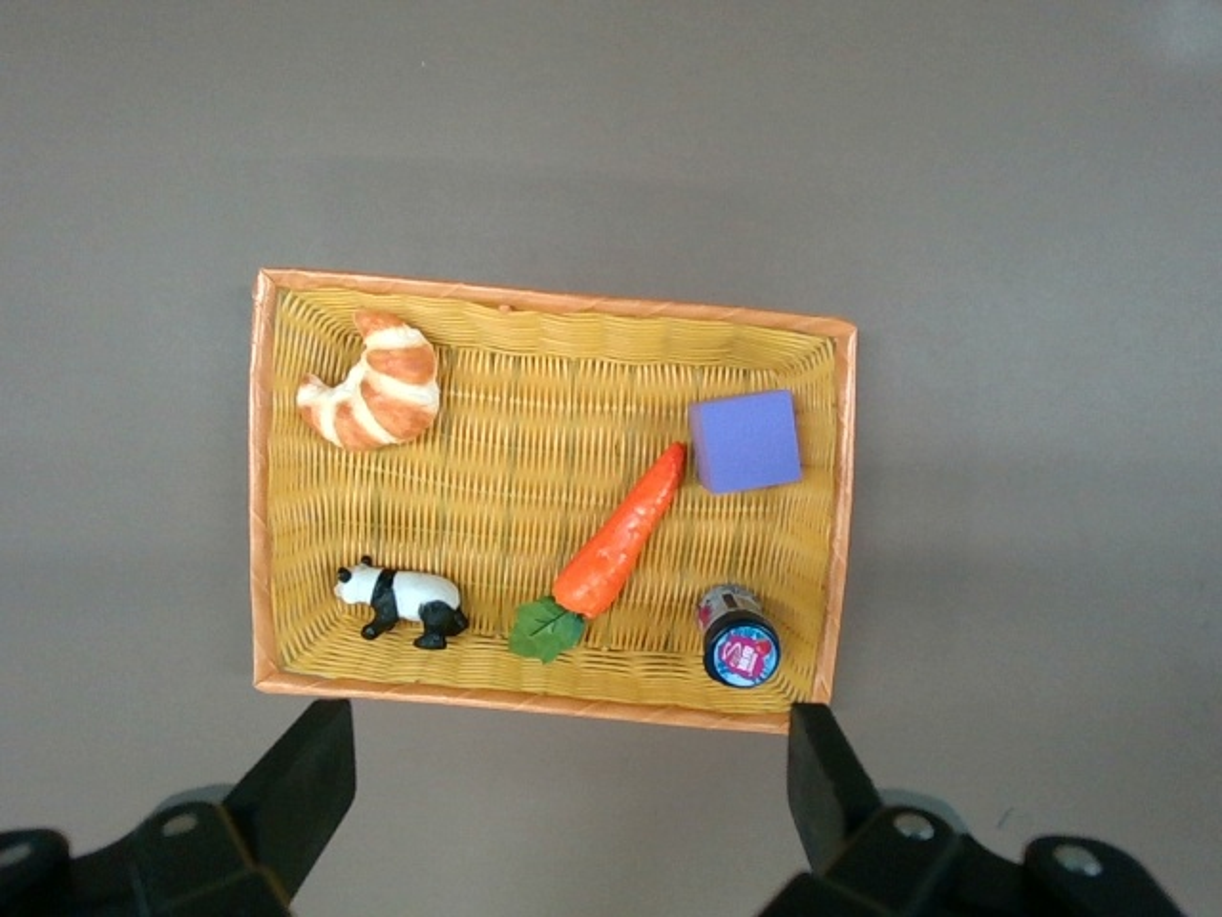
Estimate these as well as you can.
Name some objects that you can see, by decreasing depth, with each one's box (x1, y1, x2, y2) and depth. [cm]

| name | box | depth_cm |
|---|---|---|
| yellow wicker basket | [250, 269, 855, 732] | 54.5 |
| panda figurine | [334, 556, 470, 650] | 52.4 |
| orange carrot | [552, 443, 685, 619] | 51.9 |
| croissant | [296, 309, 439, 451] | 49.3 |
| blue block | [689, 390, 802, 495] | 48.3 |

